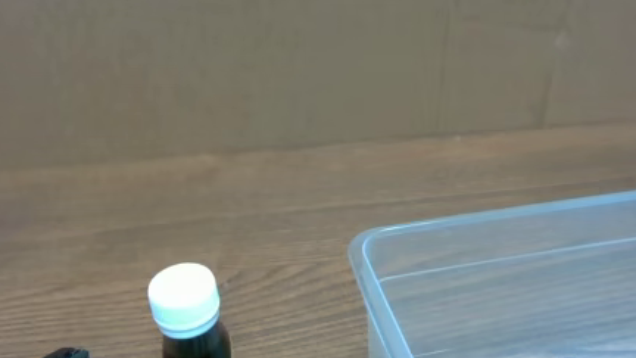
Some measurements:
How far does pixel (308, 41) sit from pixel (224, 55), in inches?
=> I get 3.9 inches.
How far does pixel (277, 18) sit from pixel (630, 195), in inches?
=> I get 16.1 inches.
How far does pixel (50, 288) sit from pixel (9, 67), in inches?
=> I get 11.9 inches.
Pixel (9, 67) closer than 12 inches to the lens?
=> No
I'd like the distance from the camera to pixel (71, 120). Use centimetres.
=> Somewhere near 58.5 centimetres.
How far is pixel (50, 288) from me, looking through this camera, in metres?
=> 0.386 metres.
